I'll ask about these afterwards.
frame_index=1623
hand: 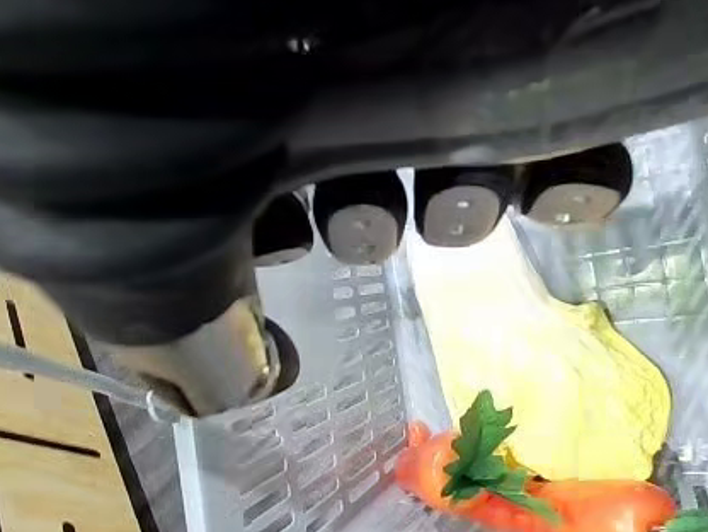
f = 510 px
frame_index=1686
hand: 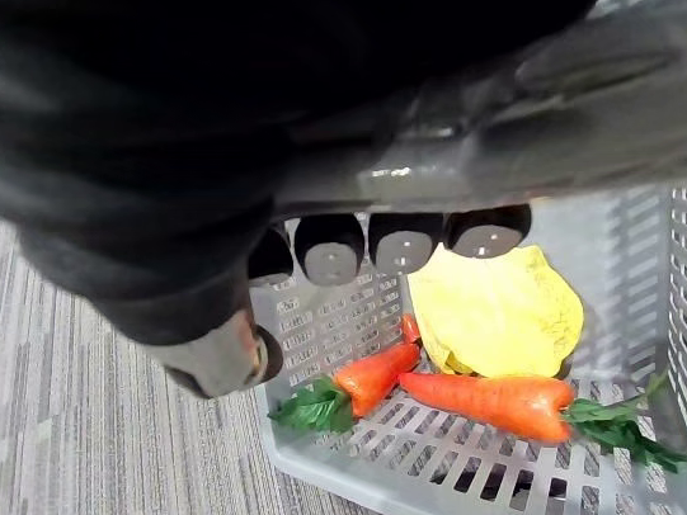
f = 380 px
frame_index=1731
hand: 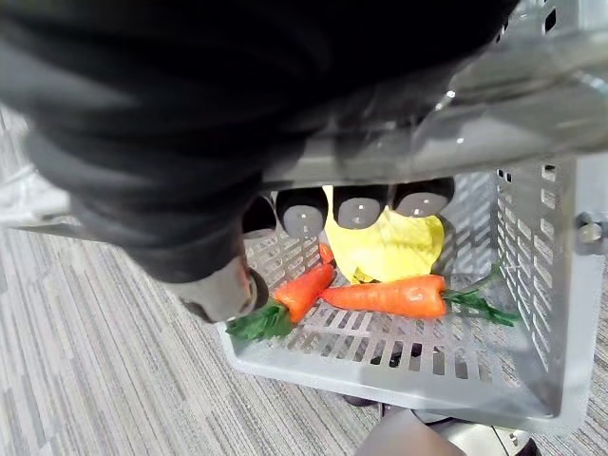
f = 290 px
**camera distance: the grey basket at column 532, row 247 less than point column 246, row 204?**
No.

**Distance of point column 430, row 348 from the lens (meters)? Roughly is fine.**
0.26m.

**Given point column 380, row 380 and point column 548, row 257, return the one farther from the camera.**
Point column 380, row 380.

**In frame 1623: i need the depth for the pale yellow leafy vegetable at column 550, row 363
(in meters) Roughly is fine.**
0.31m.

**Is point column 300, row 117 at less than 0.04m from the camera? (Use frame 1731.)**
No.

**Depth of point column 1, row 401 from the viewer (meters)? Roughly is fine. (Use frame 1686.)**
0.71m.

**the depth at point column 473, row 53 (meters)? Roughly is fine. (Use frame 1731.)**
0.06m.

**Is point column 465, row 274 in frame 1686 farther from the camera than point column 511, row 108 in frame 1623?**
Yes.

